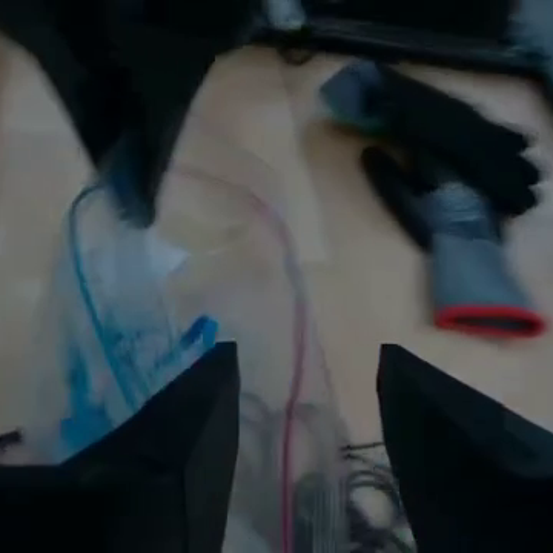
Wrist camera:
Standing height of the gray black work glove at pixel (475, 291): 28 millimeters.
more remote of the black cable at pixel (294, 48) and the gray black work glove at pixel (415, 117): The black cable.
